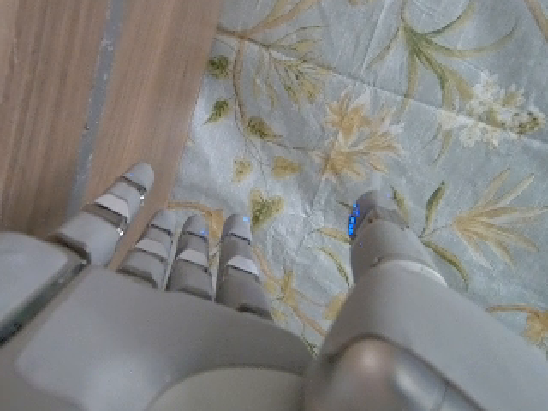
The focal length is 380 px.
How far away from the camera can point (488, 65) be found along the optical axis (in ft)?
1.423

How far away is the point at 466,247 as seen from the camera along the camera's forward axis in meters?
0.500

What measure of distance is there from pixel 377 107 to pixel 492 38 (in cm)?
12.2

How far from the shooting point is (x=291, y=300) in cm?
52.2

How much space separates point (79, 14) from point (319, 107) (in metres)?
0.323

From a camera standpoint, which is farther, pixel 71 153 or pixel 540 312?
pixel 540 312

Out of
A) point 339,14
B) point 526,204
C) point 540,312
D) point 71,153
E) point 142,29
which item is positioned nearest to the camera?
point 71,153

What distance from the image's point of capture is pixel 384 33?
1.412ft

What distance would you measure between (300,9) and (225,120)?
143mm

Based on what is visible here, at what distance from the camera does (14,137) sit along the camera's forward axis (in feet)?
0.484

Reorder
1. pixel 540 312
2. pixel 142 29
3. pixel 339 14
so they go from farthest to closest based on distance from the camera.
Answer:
pixel 540 312
pixel 339 14
pixel 142 29

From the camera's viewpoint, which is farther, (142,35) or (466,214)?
(466,214)

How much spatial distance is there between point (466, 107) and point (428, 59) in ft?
0.211

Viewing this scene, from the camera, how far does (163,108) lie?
0.336m

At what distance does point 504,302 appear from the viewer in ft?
1.715

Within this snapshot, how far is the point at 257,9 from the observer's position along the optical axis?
1.429 feet

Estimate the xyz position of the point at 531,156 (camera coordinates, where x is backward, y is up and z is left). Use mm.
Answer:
(-460, 49, -277)

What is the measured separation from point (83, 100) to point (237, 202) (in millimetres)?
309

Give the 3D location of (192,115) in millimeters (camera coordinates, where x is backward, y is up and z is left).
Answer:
(-472, 105, 105)

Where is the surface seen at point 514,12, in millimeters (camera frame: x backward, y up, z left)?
(-417, 178, -236)

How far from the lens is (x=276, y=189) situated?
0.491m

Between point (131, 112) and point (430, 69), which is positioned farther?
point (430, 69)

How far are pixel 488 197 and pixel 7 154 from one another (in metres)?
0.487
